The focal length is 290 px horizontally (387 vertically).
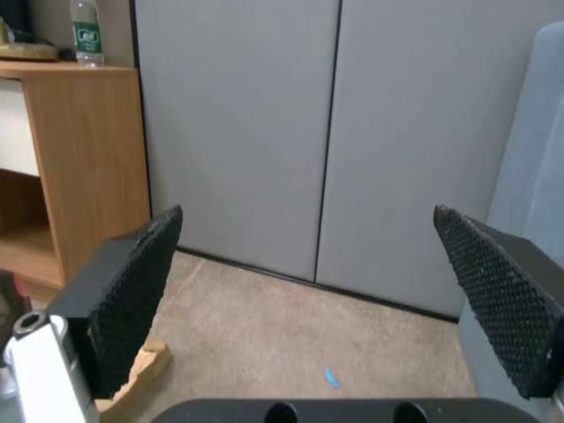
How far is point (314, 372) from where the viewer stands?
0.646 metres

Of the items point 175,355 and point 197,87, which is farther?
point 197,87

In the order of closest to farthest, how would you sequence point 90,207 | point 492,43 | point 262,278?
point 492,43 → point 90,207 → point 262,278

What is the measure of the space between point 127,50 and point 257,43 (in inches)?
15.82

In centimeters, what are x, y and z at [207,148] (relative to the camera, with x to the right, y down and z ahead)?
(-22.0, -13.8, 84.0)

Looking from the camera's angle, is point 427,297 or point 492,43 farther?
point 427,297

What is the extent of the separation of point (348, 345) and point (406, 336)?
161mm

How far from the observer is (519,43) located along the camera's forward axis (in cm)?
55.0

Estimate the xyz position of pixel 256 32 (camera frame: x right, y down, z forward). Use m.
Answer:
(-0.064, -0.332, 0.701)

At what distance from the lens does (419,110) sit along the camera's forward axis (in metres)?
0.626

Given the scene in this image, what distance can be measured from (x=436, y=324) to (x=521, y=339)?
2.633ft

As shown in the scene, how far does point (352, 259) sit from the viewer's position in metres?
0.773

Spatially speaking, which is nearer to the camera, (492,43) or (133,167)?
(492,43)

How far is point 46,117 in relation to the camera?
1.938 feet

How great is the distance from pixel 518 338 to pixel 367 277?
72.9cm

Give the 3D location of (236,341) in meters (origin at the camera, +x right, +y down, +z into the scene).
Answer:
(-0.112, 0.238, 0.696)

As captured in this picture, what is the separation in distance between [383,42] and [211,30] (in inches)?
16.77

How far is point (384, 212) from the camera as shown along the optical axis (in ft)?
2.323

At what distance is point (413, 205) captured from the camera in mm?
687

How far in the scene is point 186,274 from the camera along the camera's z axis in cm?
87.7

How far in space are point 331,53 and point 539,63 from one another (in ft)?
1.301

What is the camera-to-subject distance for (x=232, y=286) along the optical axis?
2.790 feet

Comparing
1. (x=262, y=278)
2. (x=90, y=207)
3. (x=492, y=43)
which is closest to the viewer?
(x=492, y=43)
